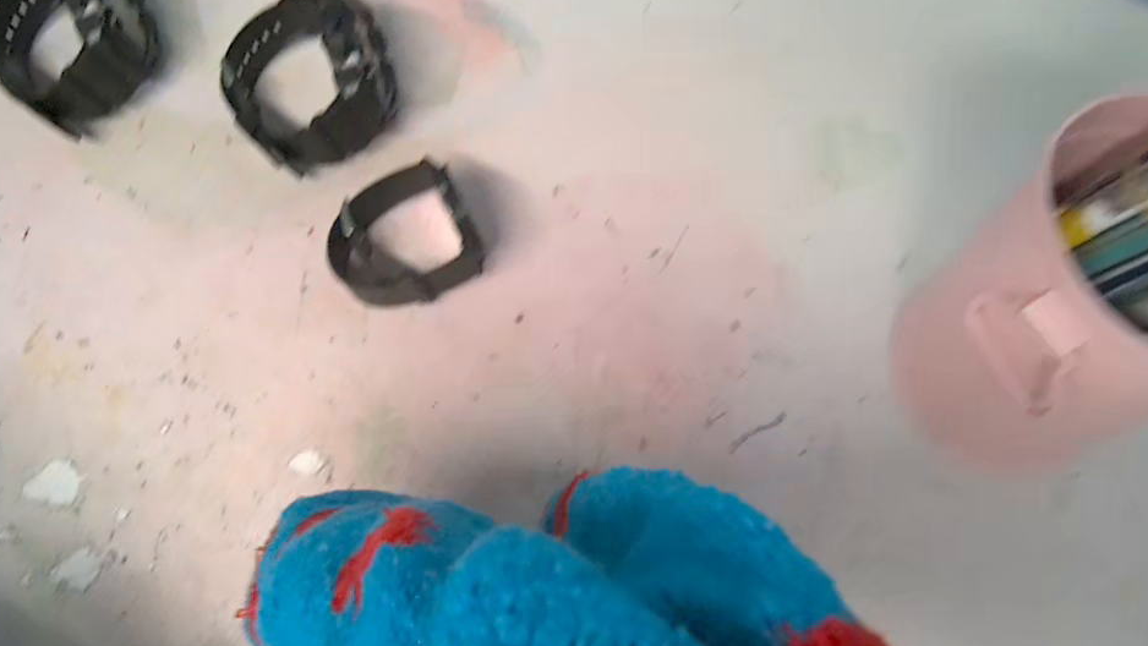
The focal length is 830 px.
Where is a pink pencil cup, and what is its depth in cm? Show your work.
Pixel: (1026, 373)
Edges: (1023, 188), (1132, 429)
Apparent span = sqrt((1132 - 1023)^2 + (429 - 188)^2) = 265 px
Actual span: about 8.8 cm
Depth = focal length * actual span / apparent span = 830 * 8.8 / 265 = 27.6 cm
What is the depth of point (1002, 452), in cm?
33.1
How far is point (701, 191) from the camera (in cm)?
39.3
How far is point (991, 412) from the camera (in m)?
0.312
